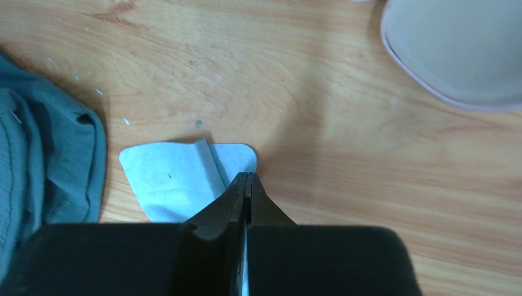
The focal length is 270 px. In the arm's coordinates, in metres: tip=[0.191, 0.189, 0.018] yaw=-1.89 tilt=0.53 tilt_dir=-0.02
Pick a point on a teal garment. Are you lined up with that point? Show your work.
Teal garment: at (53, 141)
Going straight down, the gripper lands at: (249, 178)
Offset right in the picture ≈ -0.119 m
Offset up in the picture ≈ 0.017 m
Picture right, in the arm's axes = (cos(yaw), sin(yaw)) = (cos(-1.89), sin(-1.89)) = (-0.314, -0.949)
Picture up, in the arm's axes = (-sin(yaw), cos(yaw)) = (0.949, -0.314)
Move = offset right × picture right + offset up × picture up = -0.119 × (-0.314, -0.949) + 0.017 × (0.949, -0.314) = (0.053, 0.108) m
New position = tip + move = (0.191, 0.189) + (0.053, 0.108) = (0.244, 0.297) m
Distance to move = √(0.053² + 0.108²) = 0.120 m
Lined up (within 0.02 m)? 0.120 ≥ 0.02, so no
